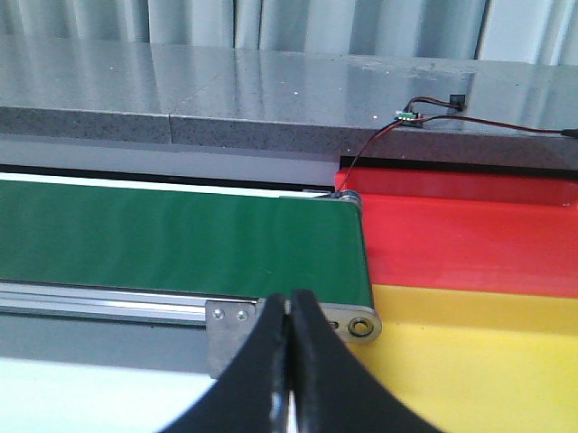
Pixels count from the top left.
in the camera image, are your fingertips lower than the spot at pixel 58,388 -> no
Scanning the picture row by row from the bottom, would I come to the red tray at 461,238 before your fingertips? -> no
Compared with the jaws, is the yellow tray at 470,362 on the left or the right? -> right
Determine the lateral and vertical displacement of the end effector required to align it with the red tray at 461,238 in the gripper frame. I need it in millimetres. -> 190 right and 138 down
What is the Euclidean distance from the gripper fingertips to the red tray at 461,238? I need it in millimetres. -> 428
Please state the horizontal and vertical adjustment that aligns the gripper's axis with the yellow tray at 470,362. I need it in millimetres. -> 134 right and 157 down
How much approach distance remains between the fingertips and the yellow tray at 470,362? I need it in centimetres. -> 17.7
